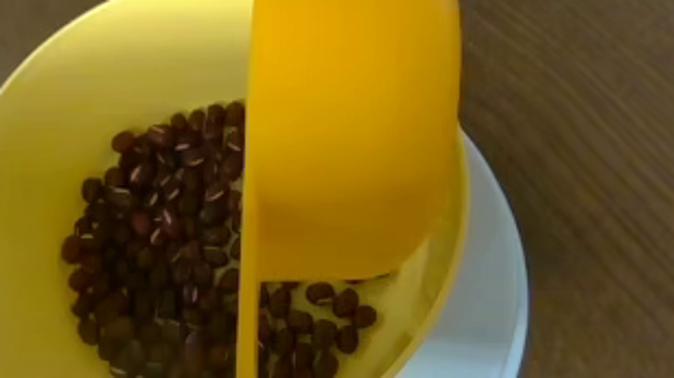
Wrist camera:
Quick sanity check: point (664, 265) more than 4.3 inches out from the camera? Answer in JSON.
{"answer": true}
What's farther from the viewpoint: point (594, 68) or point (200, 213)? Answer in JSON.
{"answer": "point (594, 68)"}
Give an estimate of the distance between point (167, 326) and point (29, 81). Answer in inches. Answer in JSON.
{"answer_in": 2.9}
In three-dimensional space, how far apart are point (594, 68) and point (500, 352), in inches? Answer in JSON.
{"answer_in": 4.9}
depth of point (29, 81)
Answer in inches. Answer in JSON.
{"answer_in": 6.9}
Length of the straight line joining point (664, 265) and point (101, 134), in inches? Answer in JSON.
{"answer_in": 6.9}
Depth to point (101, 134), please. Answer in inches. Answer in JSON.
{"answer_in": 7.8}
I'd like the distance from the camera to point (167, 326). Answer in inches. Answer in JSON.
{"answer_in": 7.3}
